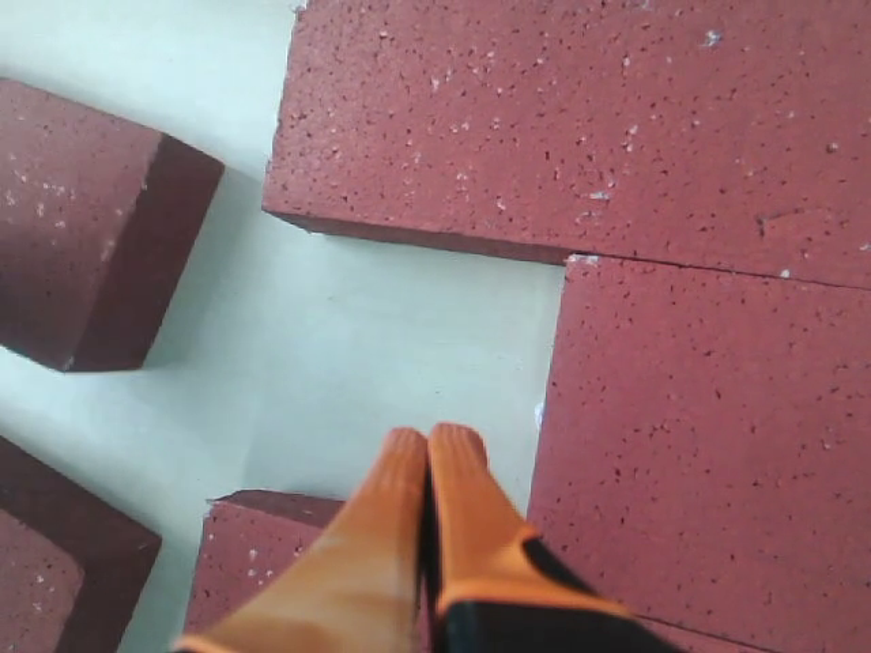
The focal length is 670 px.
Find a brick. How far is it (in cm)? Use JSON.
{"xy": [104, 196], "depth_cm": 30.0}
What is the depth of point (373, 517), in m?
0.09
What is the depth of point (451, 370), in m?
0.30
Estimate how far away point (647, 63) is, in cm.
24.3
